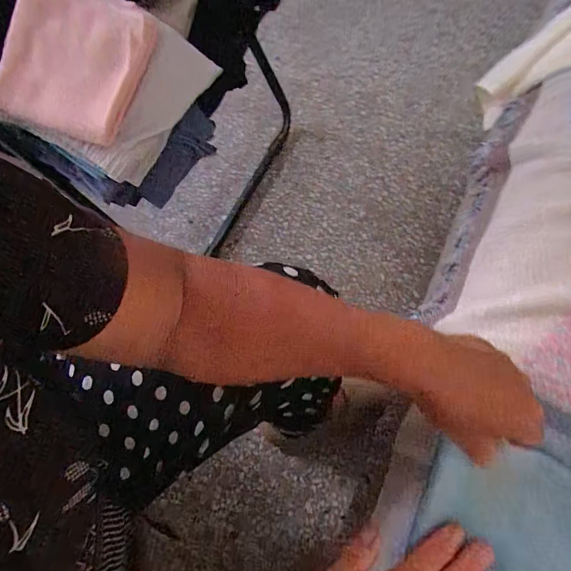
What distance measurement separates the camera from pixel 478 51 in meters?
1.005

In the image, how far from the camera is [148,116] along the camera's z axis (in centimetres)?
49.6

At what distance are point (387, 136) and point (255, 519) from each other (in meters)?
0.852

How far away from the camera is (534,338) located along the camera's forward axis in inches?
15.02

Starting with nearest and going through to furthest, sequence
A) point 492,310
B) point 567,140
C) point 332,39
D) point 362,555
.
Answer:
point 362,555 < point 492,310 < point 567,140 < point 332,39

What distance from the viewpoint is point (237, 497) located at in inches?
28.72

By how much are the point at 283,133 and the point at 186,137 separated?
1.525 ft

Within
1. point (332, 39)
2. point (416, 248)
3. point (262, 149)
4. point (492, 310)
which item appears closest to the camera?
point (492, 310)

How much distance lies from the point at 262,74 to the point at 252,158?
0.637 feet

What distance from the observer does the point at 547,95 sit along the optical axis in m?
0.498

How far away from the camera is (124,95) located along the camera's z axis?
1.613 feet

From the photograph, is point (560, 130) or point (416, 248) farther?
point (416, 248)

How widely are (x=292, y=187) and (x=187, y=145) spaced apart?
0.417 metres

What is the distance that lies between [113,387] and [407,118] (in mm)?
977

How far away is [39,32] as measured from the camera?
1.515ft

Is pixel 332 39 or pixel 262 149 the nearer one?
pixel 262 149

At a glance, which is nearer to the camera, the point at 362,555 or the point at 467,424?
the point at 467,424

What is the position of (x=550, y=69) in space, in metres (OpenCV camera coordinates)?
(0.332, -0.273, 0.518)

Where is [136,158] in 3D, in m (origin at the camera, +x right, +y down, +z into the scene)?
(-0.187, -0.159, 0.489)

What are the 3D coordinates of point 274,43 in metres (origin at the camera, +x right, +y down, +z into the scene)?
(-0.030, -0.636, 1.032)

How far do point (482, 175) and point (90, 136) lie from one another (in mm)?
492

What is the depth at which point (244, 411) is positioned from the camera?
1.531 feet

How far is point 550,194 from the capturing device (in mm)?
434
